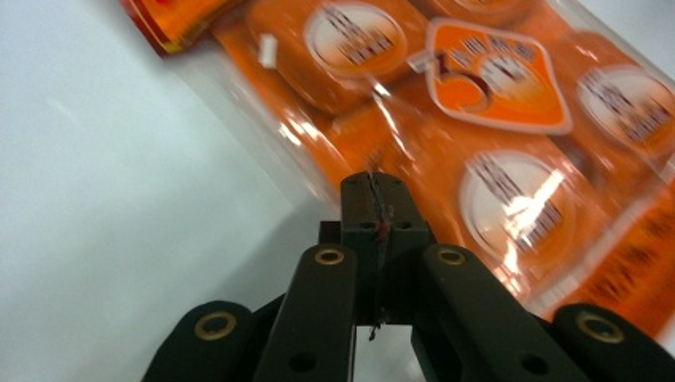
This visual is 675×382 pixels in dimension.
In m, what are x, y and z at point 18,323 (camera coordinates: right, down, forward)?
(-0.092, 0.038, 0.099)

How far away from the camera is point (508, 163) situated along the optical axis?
11.3cm

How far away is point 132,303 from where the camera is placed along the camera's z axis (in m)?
0.10

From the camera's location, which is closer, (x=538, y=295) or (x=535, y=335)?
(x=535, y=335)

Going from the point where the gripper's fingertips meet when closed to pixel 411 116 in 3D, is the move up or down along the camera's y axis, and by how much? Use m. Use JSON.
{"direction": "up", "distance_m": 0.032}

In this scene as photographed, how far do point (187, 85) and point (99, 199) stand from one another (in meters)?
0.05

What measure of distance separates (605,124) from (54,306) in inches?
7.64

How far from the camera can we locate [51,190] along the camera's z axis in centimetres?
11.3

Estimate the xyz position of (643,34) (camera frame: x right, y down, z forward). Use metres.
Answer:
(0.159, -0.082, 0.179)

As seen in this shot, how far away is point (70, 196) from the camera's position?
114 millimetres

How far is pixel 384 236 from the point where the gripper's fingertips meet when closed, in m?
0.04

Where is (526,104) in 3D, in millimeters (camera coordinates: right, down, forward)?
(68, -32, 125)

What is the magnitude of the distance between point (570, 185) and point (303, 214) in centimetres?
8.9

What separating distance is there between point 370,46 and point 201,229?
0.09 metres

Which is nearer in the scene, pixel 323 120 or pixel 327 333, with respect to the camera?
pixel 327 333

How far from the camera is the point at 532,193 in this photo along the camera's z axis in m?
0.11

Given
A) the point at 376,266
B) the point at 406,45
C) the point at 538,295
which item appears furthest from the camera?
the point at 406,45

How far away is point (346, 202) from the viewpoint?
0.09m

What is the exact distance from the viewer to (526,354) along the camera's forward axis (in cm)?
4.8

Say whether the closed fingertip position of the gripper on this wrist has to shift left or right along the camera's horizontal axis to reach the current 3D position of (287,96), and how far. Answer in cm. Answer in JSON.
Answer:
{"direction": "left", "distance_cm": 2.6}

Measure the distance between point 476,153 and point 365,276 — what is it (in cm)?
6.0

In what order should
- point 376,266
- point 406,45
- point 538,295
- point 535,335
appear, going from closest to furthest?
point 535,335 < point 376,266 < point 538,295 < point 406,45

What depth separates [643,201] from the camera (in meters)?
0.12

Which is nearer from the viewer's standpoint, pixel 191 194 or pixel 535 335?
pixel 535 335

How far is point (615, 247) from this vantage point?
0.11 m

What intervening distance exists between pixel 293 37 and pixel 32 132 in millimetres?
97

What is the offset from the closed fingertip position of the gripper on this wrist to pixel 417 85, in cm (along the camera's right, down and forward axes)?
(1.8, -4.4, 0.5)
